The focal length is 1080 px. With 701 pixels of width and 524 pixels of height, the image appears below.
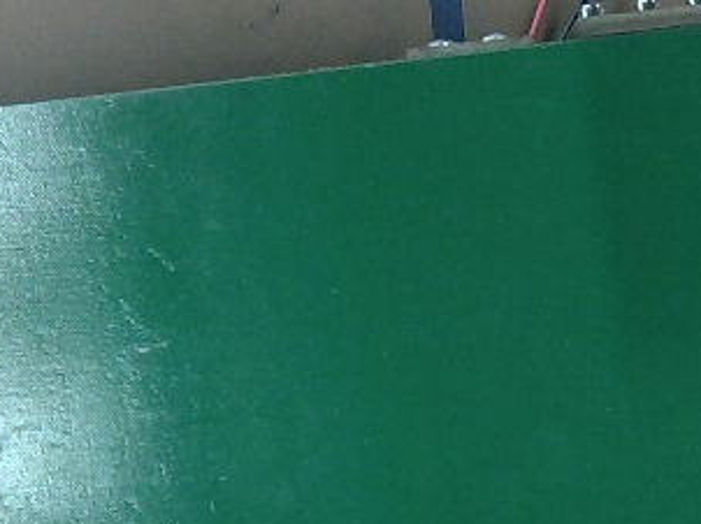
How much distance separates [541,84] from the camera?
0.283m

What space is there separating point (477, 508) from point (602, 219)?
0.085m

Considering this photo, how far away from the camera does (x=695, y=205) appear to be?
282 mm

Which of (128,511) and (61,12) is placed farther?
(61,12)

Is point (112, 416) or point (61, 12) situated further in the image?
point (61, 12)

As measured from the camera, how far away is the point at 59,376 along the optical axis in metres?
0.298

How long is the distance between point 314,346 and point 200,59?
0.389 feet

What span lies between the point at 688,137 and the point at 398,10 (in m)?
0.115

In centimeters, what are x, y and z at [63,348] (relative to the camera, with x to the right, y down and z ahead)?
(-7.6, 2.4, 29.8)

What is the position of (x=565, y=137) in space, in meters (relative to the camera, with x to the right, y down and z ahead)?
(0.057, -0.033, 0.284)

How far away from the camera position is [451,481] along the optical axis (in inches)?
11.35

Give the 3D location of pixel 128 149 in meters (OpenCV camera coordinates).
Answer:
(-0.058, -0.029, 0.293)

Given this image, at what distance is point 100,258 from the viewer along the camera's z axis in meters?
0.296

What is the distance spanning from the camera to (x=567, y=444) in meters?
0.286

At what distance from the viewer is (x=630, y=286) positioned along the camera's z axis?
0.284 meters

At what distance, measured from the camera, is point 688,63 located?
11.01 inches

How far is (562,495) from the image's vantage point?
0.936 ft

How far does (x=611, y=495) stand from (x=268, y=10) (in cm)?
18.9

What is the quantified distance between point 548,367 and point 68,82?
0.608 feet

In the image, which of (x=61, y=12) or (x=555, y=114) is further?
(x=61, y=12)
